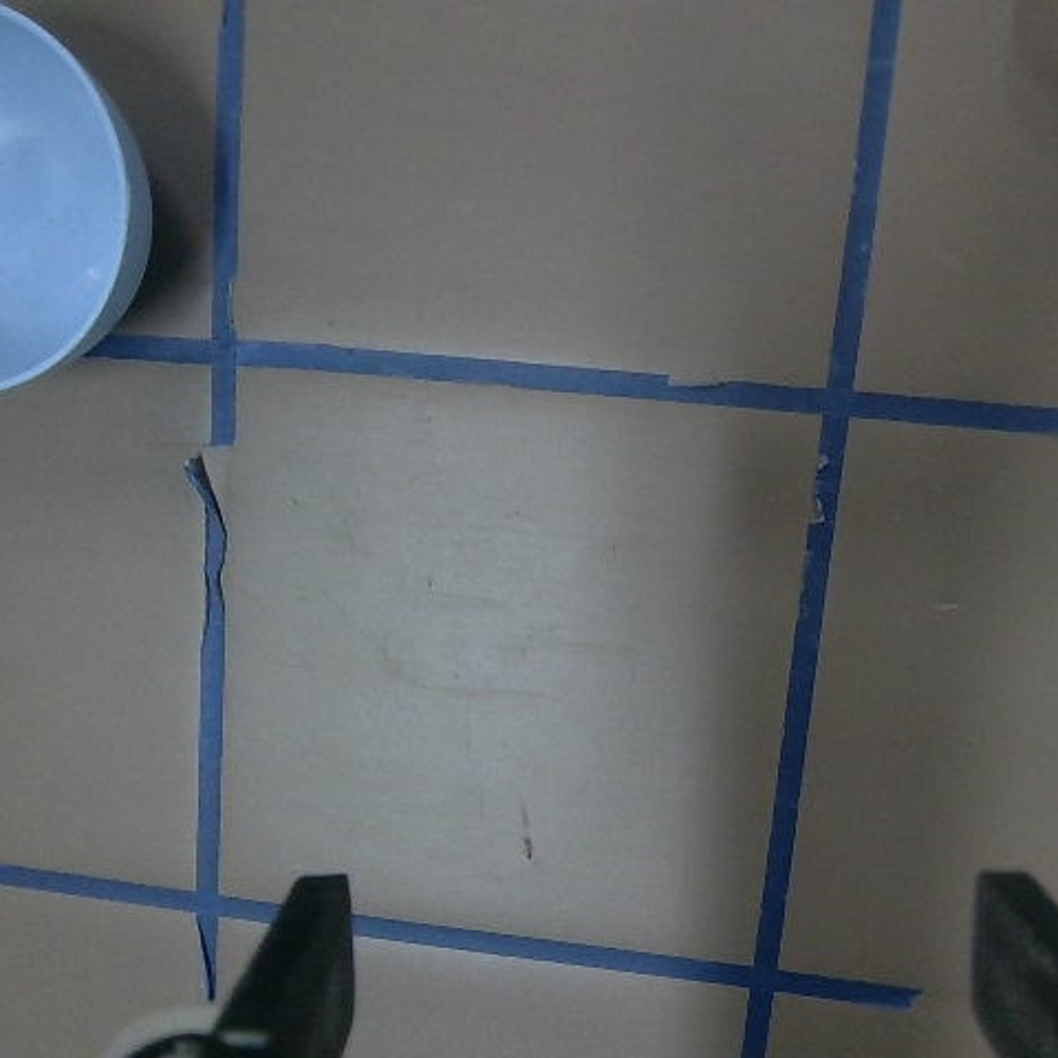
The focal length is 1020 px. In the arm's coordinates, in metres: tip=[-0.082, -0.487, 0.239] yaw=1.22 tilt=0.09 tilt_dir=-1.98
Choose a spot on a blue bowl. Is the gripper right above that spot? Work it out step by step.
Blue bowl: pixel (7, 208)
Where the gripper would land: (668, 610)
Offset right in the image ≈ -0.256 m
Offset up in the image ≈ 0.163 m
Image right, in the arm's axes = (cos(yaw), sin(yaw)) = (cos(1.22), sin(1.22)) = (0.344, 0.939)
Image up, in the arm's axes = (-sin(yaw), cos(yaw)) = (-0.939, 0.344)
Move = offset right × image right + offset up × image up = -0.256 × (0.344, 0.939) + 0.163 × (-0.939, 0.344) = (-0.241, -0.184) m
Target = tip + move = (-0.082, -0.487) + (-0.241, -0.184) = (-0.323, -0.671) m
Length of the move = √((-0.241)² + (-0.184)²) = 0.303 m
Lined up (within 0.02 m)? 0.303 ≥ 0.02, so no
